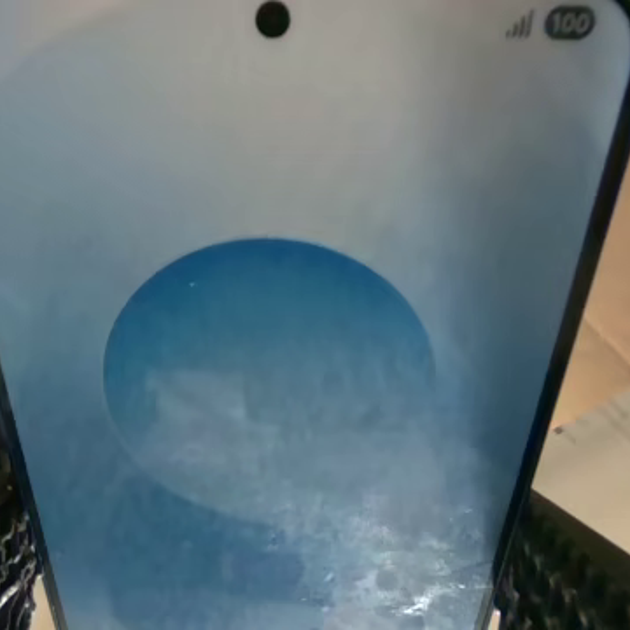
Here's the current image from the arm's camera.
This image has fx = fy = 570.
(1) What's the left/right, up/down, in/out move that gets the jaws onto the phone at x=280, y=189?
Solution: Right by 2 mm, then up by 57 mm, then back by 7 mm.
